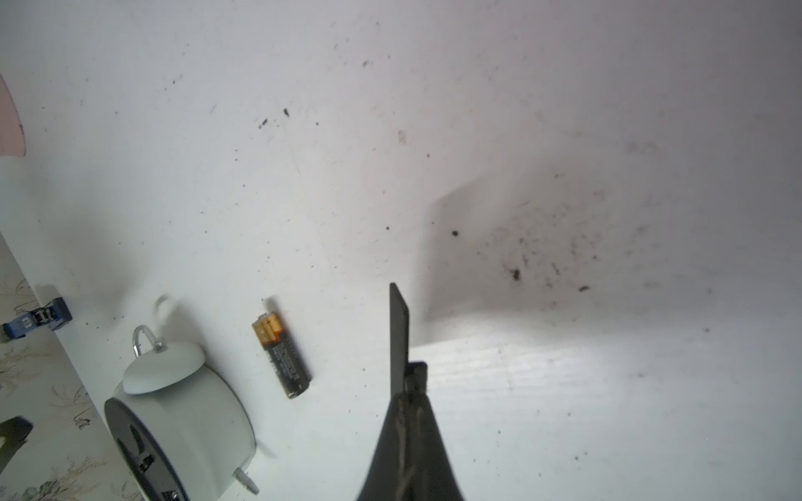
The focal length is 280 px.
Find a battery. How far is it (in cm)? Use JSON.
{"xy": [268, 327], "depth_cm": 16.5}
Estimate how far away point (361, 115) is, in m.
0.111
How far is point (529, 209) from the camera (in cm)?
9.2
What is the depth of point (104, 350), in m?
0.393
